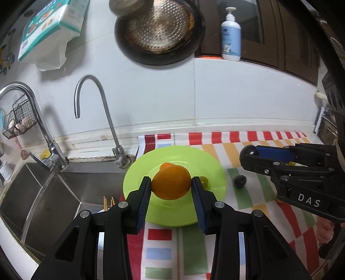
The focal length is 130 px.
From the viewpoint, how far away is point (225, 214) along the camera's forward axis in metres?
0.063

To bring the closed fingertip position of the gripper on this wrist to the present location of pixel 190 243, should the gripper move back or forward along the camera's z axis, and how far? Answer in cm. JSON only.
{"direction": "forward", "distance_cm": 4.4}

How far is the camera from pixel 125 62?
0.957 ft

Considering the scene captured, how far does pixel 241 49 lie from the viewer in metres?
0.314

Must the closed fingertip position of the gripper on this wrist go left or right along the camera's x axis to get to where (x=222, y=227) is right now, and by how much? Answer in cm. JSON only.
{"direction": "right", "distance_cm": 2.6}

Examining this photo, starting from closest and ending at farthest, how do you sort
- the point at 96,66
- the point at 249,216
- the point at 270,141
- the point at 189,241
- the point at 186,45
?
the point at 249,216 < the point at 189,241 < the point at 186,45 < the point at 96,66 < the point at 270,141

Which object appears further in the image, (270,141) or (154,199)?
(270,141)

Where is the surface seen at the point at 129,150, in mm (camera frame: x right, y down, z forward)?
(-132, 11, 406)

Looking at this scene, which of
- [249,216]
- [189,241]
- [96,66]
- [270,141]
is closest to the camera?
[249,216]

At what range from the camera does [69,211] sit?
0.240 meters

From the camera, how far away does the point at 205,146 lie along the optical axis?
0.390 m

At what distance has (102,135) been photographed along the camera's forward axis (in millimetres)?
412

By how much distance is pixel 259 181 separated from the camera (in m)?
0.259

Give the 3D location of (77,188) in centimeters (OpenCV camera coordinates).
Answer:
(-27.6, 12.3, 30.5)

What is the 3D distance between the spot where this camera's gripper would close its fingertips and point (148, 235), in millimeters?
141

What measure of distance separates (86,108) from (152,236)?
16.33 inches

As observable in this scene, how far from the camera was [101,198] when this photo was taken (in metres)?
0.278

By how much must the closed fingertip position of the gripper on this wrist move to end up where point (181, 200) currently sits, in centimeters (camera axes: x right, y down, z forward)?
(2.2, 7.2, 11.3)

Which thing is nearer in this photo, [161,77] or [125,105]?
[161,77]

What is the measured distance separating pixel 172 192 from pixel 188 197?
6.08 inches

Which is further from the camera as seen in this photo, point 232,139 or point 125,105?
point 232,139

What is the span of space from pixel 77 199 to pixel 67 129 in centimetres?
29.2

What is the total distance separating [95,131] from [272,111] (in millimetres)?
655

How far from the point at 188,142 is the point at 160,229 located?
271 mm

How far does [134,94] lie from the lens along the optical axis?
35.1cm

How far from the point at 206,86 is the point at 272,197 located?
33.7cm

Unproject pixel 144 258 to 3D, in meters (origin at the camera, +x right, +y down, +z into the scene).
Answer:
(-0.043, 0.182, 0.155)
